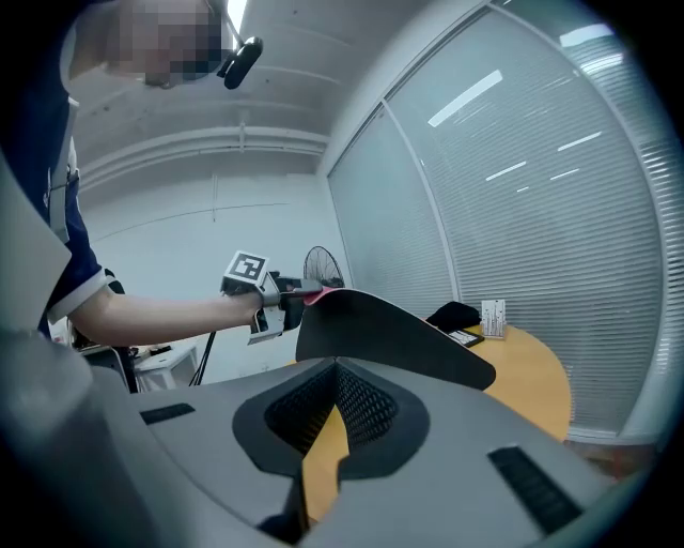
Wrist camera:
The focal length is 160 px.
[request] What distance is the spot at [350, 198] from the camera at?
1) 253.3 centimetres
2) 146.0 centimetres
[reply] 2
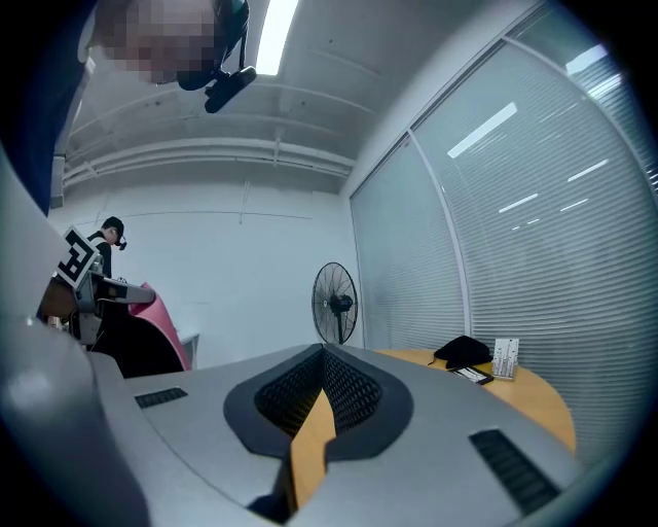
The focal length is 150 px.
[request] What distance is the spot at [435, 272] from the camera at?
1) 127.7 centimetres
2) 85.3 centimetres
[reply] 2
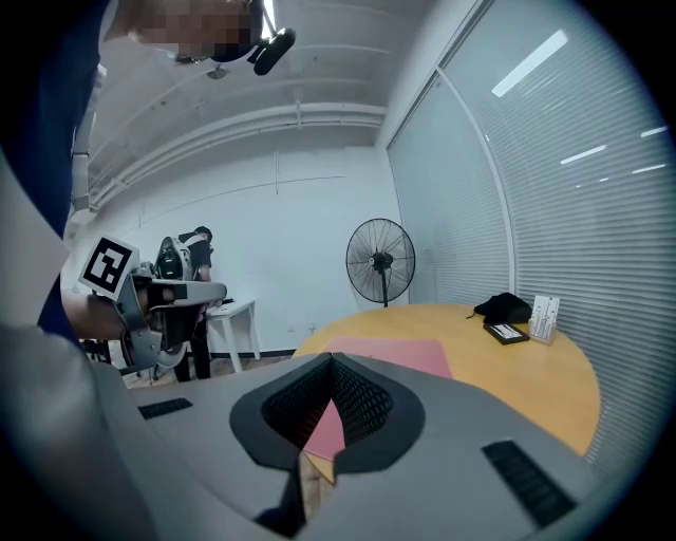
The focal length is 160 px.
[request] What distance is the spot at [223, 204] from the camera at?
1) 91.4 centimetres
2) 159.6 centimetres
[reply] 2
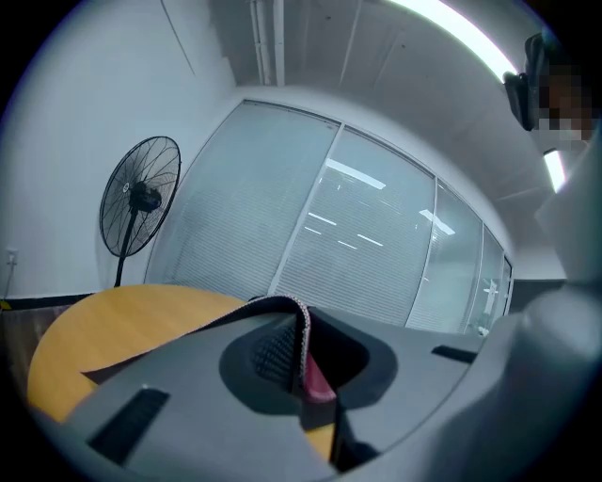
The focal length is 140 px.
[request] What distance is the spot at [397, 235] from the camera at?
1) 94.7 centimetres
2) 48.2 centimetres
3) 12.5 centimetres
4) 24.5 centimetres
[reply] 1
